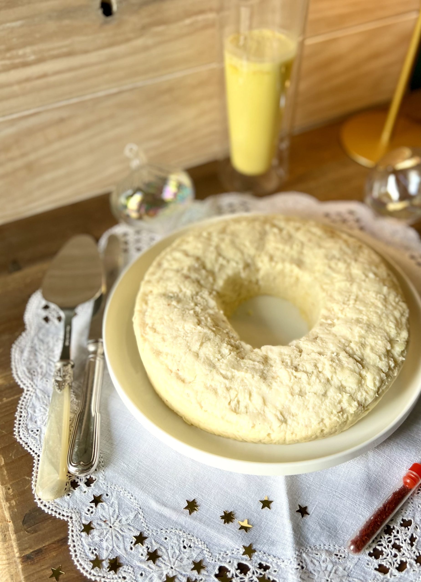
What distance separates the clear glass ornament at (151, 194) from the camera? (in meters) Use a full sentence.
The camera is separated from the clear glass ornament at (151, 194) by 0.608 m.
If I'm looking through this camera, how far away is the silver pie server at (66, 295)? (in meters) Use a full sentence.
Relative to the camera, the silver pie server at (66, 295) sits at a depth of 0.561 m.
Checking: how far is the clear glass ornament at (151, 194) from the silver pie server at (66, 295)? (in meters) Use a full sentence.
The direct distance between the clear glass ornament at (151, 194) and the silver pie server at (66, 295) works out to 0.120 m.
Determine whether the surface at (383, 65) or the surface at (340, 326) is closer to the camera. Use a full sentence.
Comparing the surface at (383, 65) and the surface at (340, 326), the smaller distance from the camera belongs to the surface at (340, 326).
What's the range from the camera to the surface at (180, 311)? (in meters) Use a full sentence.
From the lens, the surface at (180, 311) is about 0.489 m away.
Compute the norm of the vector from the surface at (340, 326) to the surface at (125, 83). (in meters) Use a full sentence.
The direct distance between the surface at (340, 326) and the surface at (125, 83) works out to 0.299 m.
